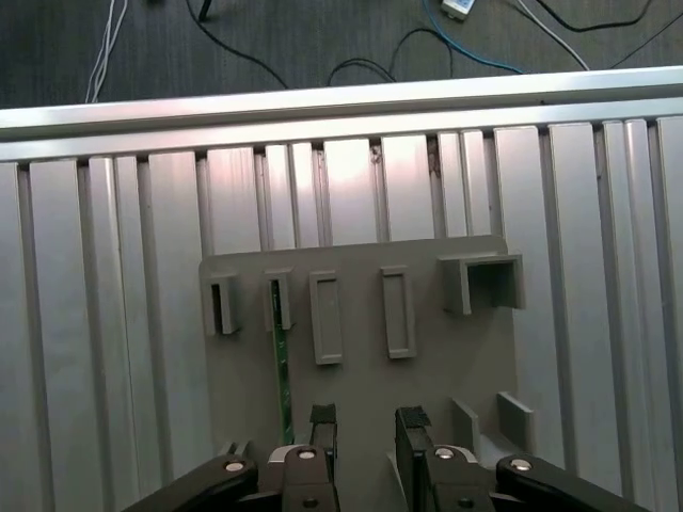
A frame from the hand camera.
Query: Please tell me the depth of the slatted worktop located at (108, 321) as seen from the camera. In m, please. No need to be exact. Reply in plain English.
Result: About 0.28 m.
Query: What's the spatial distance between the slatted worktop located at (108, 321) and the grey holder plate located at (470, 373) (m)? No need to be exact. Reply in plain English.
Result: Straight line: 0.25 m.
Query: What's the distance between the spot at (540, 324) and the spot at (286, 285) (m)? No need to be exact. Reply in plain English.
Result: Looks like 0.18 m.
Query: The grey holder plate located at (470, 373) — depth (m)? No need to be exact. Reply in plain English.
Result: It's about 0.28 m away.
